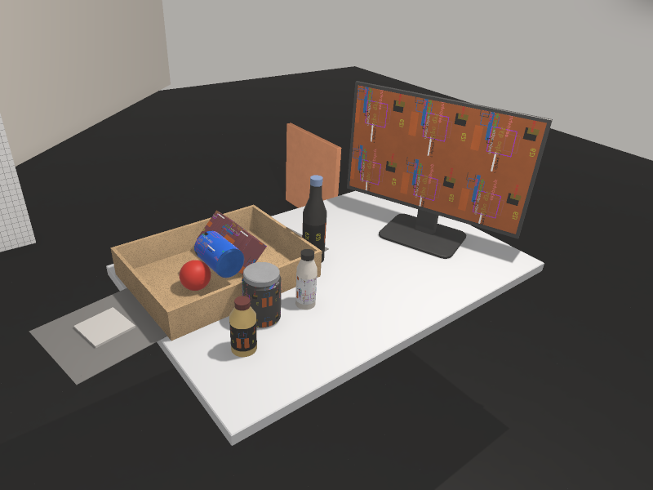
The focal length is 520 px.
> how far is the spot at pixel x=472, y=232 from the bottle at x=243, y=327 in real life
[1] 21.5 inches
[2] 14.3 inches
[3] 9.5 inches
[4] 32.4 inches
4
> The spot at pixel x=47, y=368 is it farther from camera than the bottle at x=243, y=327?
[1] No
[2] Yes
2
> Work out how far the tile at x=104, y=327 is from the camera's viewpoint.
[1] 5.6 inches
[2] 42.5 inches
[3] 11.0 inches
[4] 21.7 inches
2
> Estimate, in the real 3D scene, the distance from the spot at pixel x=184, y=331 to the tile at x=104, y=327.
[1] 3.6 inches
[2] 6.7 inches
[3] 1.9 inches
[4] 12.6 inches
2
